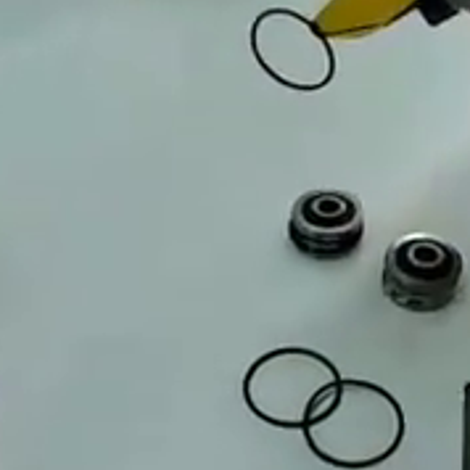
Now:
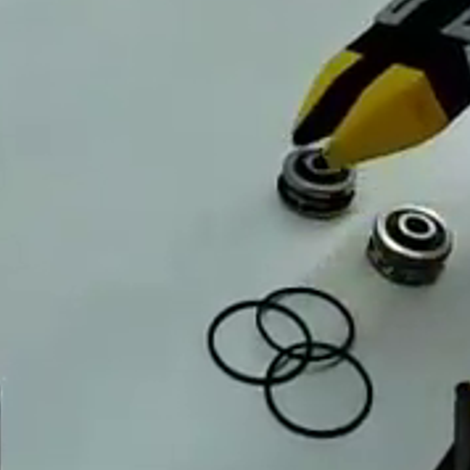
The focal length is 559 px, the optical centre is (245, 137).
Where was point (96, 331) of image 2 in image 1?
[138, 399]
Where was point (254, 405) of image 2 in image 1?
[294, 446]
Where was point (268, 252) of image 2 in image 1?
[287, 298]
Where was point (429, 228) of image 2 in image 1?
[437, 255]
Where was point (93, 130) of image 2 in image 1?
[104, 200]
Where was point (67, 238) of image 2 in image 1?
[96, 313]
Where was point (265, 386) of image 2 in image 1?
[303, 428]
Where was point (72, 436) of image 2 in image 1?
out of view
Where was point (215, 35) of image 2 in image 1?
[206, 83]
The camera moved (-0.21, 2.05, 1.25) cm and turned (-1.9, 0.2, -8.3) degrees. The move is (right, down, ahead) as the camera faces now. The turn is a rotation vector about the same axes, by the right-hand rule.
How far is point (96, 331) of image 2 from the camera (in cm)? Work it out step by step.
In image 1: (138, 399)
Lens distortion: too large to triangulate
Depth ≈ 22.2 cm
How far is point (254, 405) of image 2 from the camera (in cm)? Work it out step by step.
In image 1: (294, 446)
Lens distortion: too large to triangulate
Depth ≈ 19.9 cm
